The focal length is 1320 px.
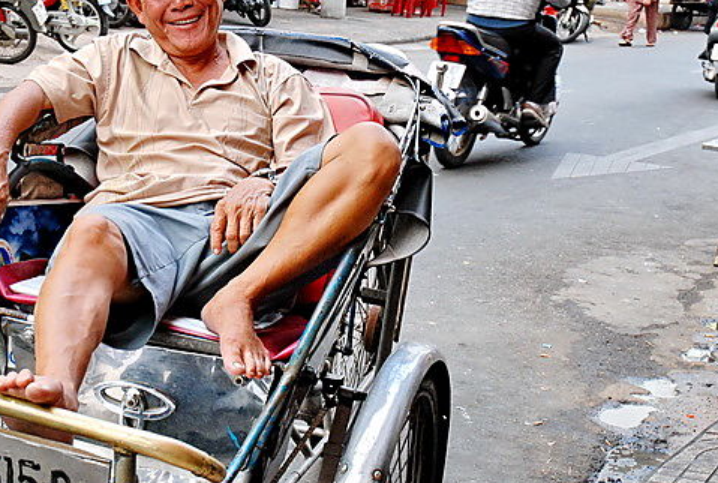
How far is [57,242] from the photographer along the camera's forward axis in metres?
3.14

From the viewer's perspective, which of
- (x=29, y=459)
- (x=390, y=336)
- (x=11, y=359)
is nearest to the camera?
(x=29, y=459)

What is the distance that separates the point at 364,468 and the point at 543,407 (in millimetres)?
2291

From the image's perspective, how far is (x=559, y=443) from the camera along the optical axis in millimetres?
4503

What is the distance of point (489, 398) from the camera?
4.83 meters

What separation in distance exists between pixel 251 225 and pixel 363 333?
887mm

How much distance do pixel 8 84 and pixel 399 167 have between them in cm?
912

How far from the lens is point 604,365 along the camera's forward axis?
17.5 feet

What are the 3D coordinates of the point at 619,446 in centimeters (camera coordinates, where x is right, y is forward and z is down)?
(88, 454, 69)

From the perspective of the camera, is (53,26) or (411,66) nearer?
(411,66)

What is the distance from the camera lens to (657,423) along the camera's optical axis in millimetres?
4759

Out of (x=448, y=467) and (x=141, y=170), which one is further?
(x=448, y=467)

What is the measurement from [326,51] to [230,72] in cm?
62

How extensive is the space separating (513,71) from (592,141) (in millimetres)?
1313

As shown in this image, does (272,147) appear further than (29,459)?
Yes

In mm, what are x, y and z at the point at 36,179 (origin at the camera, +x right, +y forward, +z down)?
(-764, 3095, -148)

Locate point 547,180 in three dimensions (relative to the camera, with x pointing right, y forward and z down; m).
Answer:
(1.24, 8.78, -0.40)

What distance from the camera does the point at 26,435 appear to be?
7.11ft

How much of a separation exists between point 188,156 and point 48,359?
2.80 feet

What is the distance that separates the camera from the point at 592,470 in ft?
14.2

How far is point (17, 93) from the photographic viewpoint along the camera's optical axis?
3.01 meters

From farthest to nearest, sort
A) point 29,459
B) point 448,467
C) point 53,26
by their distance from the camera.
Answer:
point 53,26
point 448,467
point 29,459

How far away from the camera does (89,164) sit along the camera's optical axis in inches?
130
